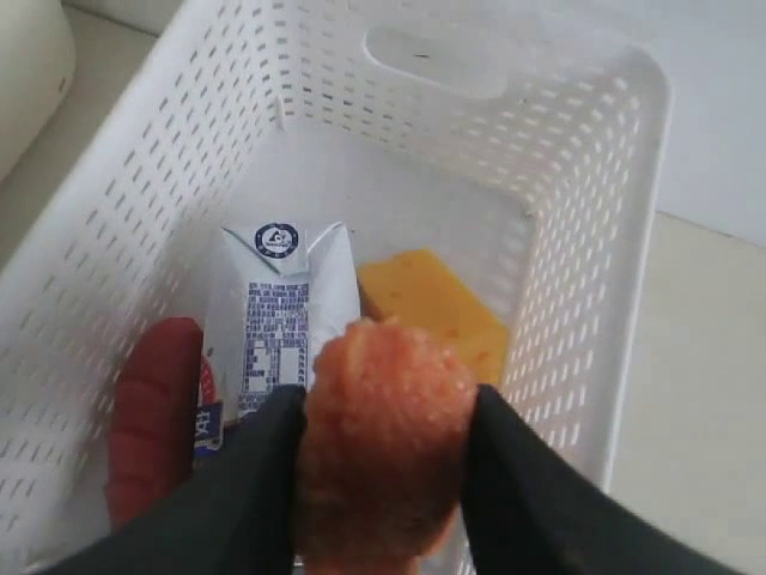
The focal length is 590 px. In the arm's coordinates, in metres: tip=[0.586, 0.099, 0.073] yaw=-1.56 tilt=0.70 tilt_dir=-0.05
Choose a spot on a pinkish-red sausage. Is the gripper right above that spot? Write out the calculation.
Pinkish-red sausage: pixel (383, 409)
Where the gripper would land: (388, 430)
Error right in the picture ≈ -0.003 m
Error up in the picture ≈ 0.001 m
Picture right, in the arm's axes = (cos(yaw), sin(yaw)) = (cos(-1.56), sin(-1.56)) = (0.011, -1.000)
Picture up, in the arm's axes = (-sin(yaw), cos(yaw)) = (1.000, 0.011)
Move = error right × picture right + error up × picture up = -0.003 × (0.011, -1.000) + 0.001 × (1.000, 0.011) = (0.001, 0.003) m
Goal = tip + move = (0.586, 0.099) + (0.001, 0.003) = (0.587, 0.102) m
Length of the move = √(0.001² + 0.003²) = 0.003 m
Lined up (within 0.02 m)? 0.003 < 0.02, so yes
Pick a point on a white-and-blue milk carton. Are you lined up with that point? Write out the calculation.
White-and-blue milk carton: pixel (277, 312)
Where the gripper would land: (388, 430)
Error right in the picture ≈ -0.030 m
Error up in the picture ≈ 0.037 m
Picture right, in the arm's axes = (cos(yaw), sin(yaw)) = (cos(-1.56), sin(-1.56)) = (0.011, -1.000)
Picture up, in the arm's axes = (-sin(yaw), cos(yaw)) = (1.000, 0.011)
Move = error right × picture right + error up × picture up = -0.030 × (0.011, -1.000) + 0.037 × (1.000, 0.011) = (0.037, 0.030) m
Goal = tip + move = (0.586, 0.099) + (0.037, 0.030) = (0.623, 0.129) m
Length of the move = √(0.037² + 0.030²) = 0.048 m
Lined up (within 0.02 m)? 0.048 ≥ 0.02, so no
